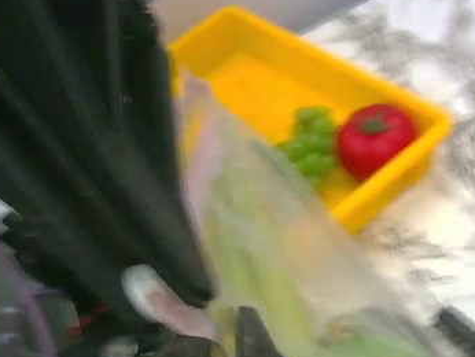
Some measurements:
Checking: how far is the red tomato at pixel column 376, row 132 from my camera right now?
19.5 inches.

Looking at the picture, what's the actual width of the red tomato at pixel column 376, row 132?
2.9 inches.

